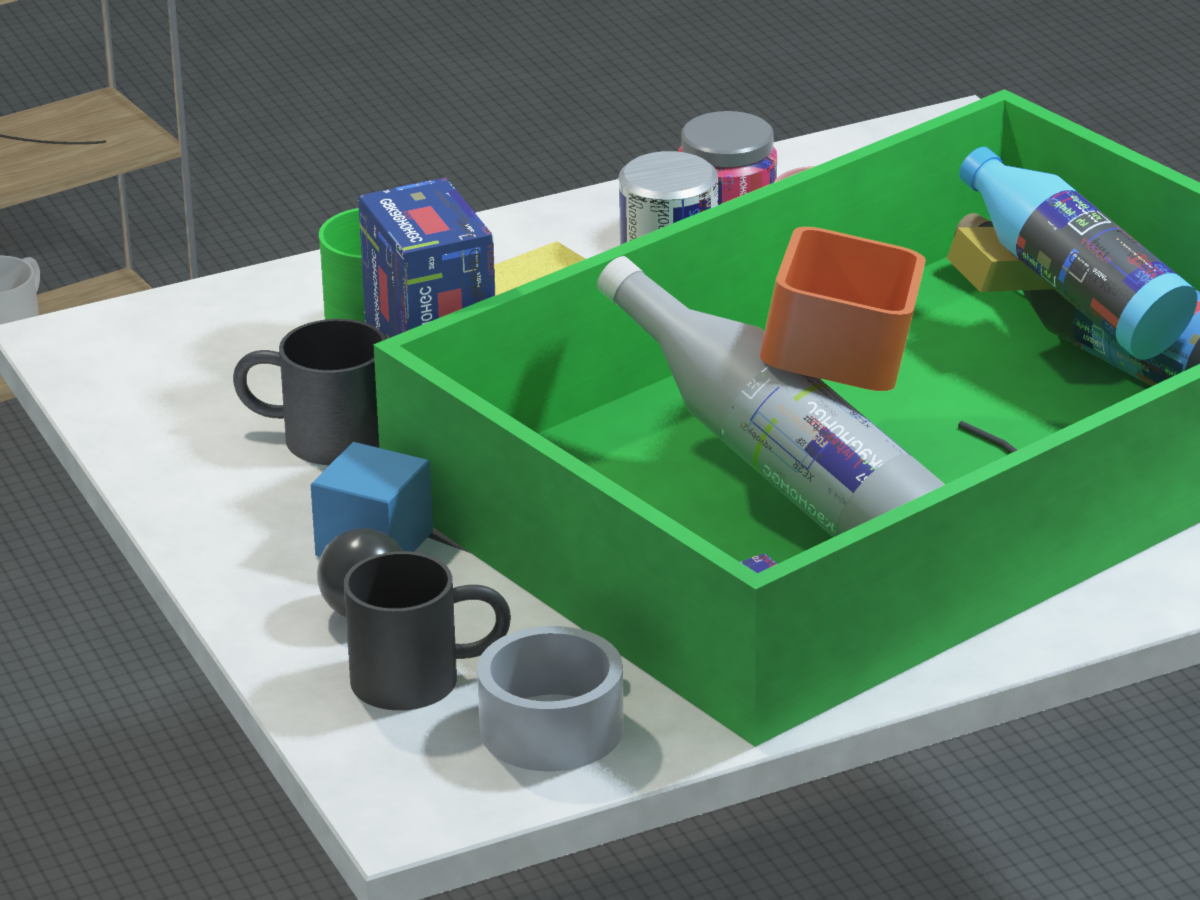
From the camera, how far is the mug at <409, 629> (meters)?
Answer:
Approximately 2.47 metres.
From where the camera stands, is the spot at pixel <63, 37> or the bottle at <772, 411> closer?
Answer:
The bottle at <772, 411>.
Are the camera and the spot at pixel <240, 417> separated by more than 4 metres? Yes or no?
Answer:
No.
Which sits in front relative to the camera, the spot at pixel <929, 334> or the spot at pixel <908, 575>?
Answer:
The spot at pixel <908, 575>.
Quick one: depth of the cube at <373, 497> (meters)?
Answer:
Approximately 2.61 metres.
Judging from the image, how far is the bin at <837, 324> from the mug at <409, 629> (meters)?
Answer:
Approximately 0.37 metres.
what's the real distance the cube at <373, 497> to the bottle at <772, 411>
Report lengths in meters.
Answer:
Approximately 0.27 metres.
